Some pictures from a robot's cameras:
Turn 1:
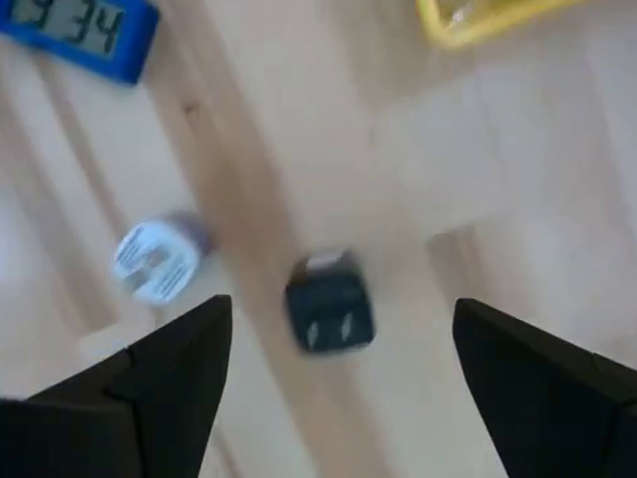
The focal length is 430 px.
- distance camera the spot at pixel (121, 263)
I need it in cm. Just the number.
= 16.6
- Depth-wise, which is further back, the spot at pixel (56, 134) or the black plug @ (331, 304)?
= spot at pixel (56, 134)
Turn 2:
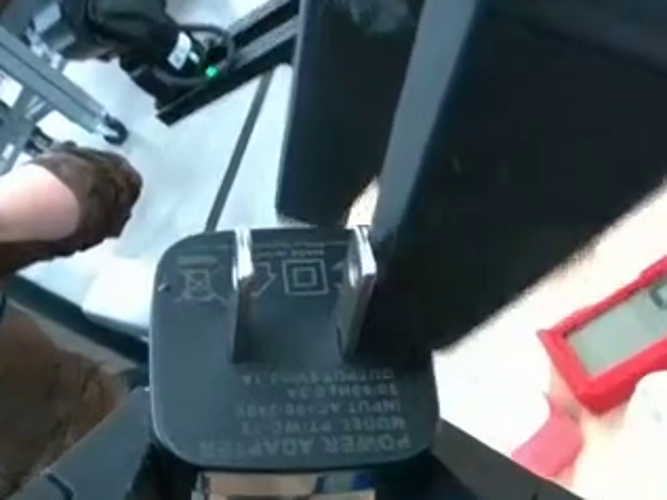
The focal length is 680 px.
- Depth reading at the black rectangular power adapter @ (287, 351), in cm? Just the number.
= 8.1
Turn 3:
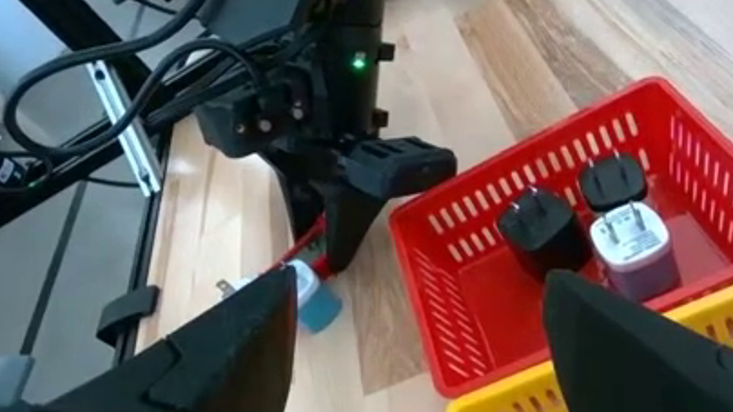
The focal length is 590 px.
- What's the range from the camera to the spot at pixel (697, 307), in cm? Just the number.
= 21.0
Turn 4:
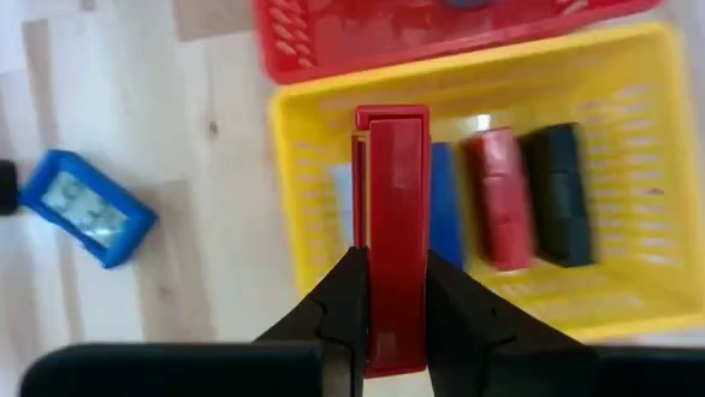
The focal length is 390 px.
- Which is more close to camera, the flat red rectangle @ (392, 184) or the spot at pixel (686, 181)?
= flat red rectangle @ (392, 184)
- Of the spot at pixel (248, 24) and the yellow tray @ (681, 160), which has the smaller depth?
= yellow tray @ (681, 160)
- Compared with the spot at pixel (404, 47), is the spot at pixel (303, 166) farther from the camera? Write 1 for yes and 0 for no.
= 0
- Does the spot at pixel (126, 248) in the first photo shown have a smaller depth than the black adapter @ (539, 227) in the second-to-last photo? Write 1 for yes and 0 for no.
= 1
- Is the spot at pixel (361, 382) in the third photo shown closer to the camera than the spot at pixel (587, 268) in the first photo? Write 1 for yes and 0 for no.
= 0
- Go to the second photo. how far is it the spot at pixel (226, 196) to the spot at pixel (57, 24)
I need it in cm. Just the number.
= 178.3
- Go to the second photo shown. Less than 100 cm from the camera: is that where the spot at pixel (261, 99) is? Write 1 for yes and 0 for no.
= 0
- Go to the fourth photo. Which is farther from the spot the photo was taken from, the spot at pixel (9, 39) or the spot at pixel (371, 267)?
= spot at pixel (9, 39)
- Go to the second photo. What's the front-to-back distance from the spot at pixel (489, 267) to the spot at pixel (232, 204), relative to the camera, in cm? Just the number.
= 223.8
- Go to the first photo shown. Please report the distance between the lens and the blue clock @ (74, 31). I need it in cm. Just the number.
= 17.2
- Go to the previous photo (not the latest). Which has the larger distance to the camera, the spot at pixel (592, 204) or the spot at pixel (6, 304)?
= spot at pixel (6, 304)
